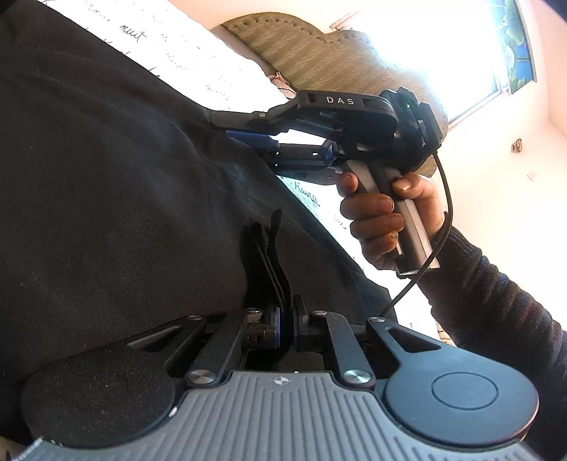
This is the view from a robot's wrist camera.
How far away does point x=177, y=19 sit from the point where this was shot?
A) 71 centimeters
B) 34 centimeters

B

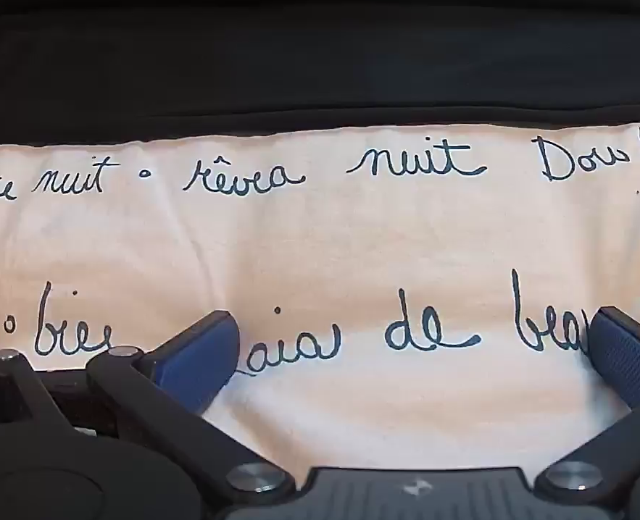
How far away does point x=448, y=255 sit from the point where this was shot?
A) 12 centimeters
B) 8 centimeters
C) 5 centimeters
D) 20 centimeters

A

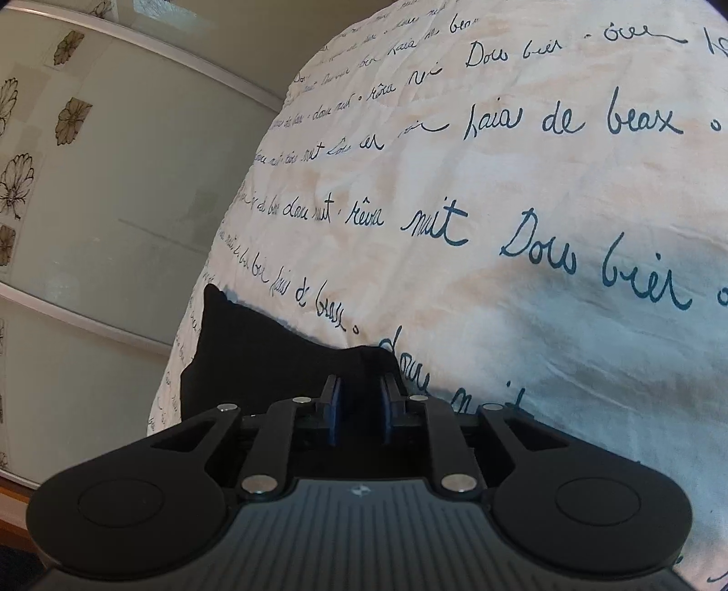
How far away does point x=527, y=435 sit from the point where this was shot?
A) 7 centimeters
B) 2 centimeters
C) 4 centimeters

A

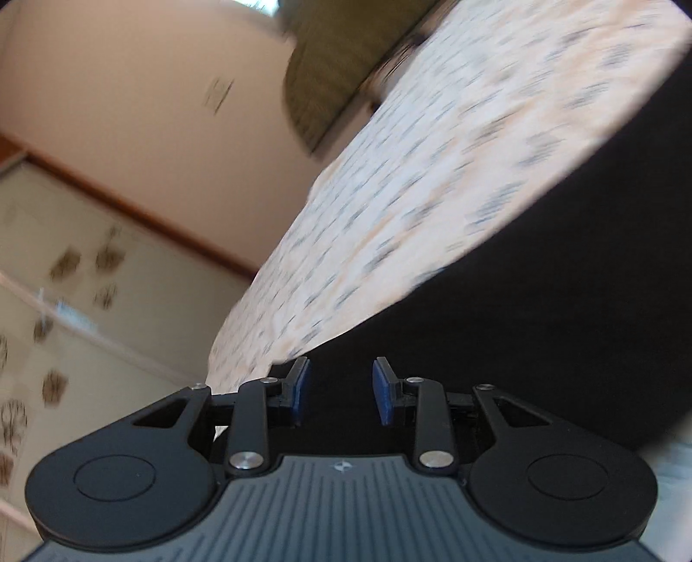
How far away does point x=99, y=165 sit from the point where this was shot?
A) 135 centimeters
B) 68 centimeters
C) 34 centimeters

A

